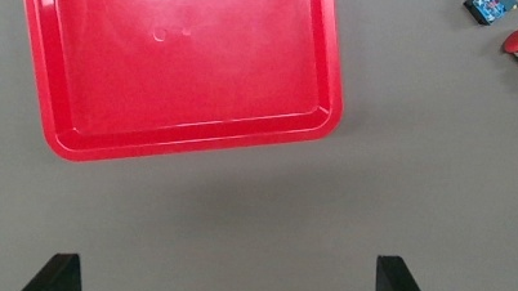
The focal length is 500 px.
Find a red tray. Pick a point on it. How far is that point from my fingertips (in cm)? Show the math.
Where the fingertips would meet: at (230, 266), depth ≈ 16.4 cm
Red tray: at (184, 32), depth ≈ 56.6 cm
Ahead = object depth - fingertip depth = 56.6 - 16.4 = 40.2 cm
Right of the fingertips ≈ -7.7 cm
Down from the fingertips ≈ -11.3 cm
Straight-line distance = sqrt(ahead^2 + right^2 + down^2) = sqrt(40.2^2 + (-7.7)^2 + (-11.3)^2) = 42.5 cm
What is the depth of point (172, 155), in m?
0.582
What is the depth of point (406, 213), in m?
0.593
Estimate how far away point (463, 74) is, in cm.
57.7
